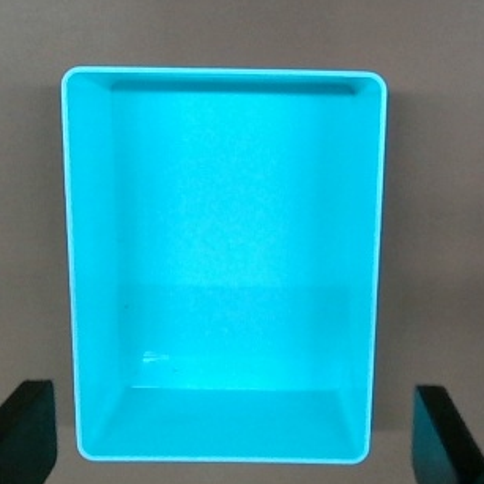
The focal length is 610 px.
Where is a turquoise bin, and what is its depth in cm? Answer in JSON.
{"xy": [224, 78], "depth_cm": 48.7}
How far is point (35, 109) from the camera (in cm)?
55.2
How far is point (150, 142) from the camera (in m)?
0.554
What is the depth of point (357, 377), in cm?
53.4
